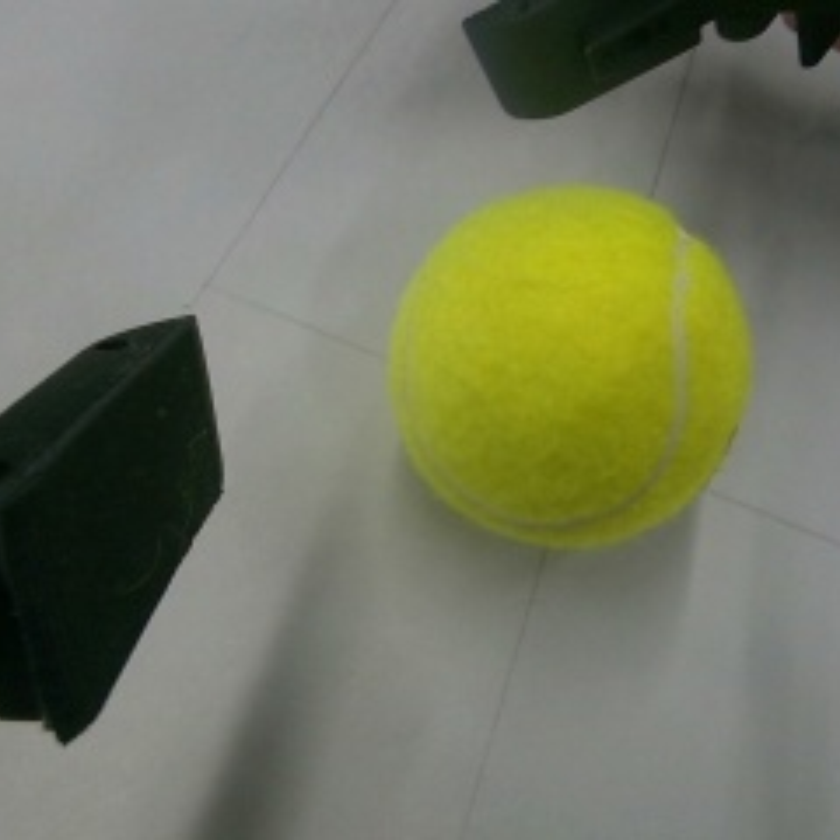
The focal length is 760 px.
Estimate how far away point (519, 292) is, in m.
0.12
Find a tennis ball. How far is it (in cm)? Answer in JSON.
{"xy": [572, 334], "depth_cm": 11.6}
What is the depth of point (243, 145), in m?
0.19
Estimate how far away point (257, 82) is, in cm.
20.5
